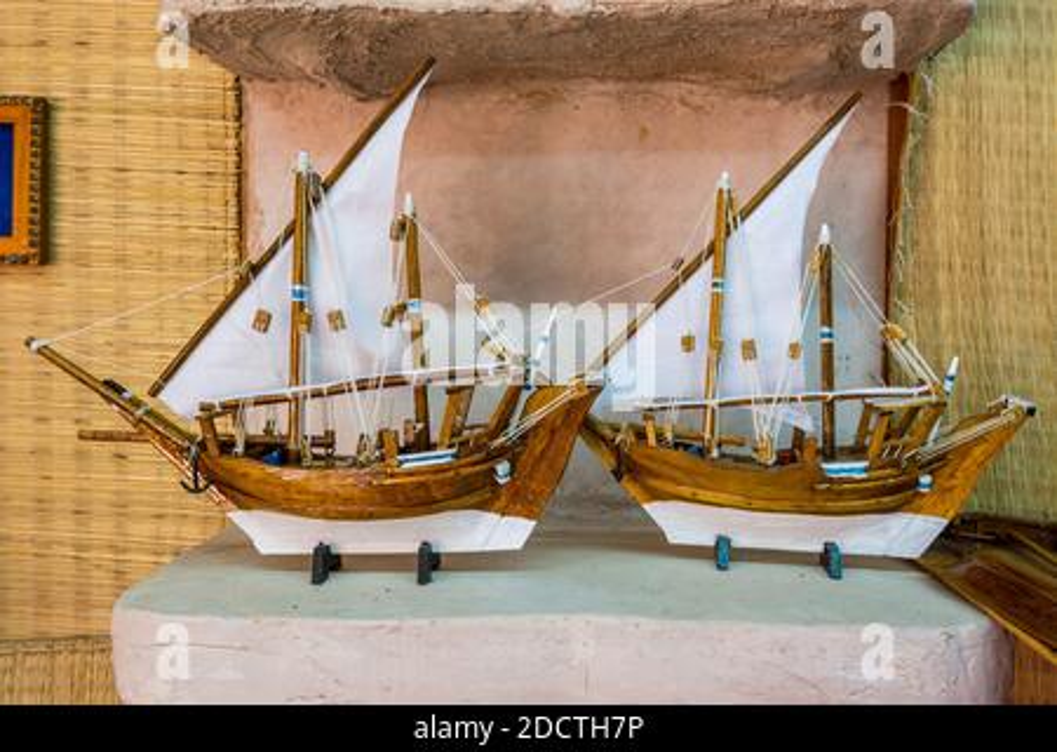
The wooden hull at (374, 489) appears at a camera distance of 1.093 m.
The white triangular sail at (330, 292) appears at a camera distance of 1.138 m.
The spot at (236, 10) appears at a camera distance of 1.151 m.
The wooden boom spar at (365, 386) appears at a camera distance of 1.130 m.
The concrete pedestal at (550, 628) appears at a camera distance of 1.029 m.
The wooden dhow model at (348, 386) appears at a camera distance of 1.131 m.
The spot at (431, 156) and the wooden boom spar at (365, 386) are 0.334 m apart.
